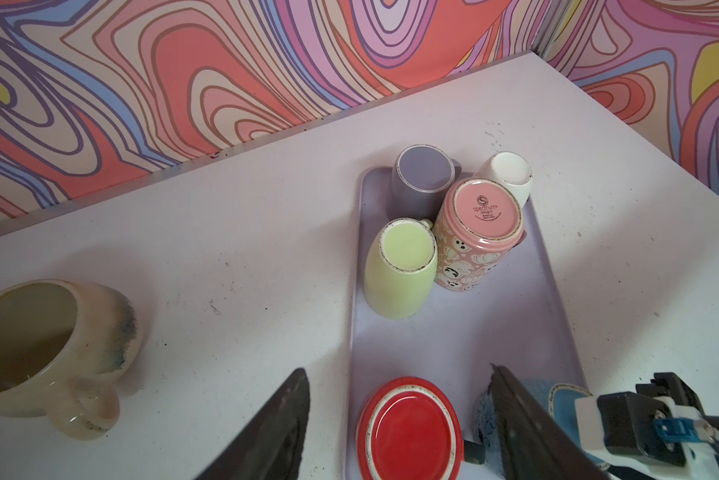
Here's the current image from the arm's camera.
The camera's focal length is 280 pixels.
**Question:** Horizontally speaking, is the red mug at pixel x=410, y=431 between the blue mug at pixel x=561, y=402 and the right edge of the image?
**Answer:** no

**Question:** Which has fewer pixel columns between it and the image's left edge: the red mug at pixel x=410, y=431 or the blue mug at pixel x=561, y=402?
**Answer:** the red mug

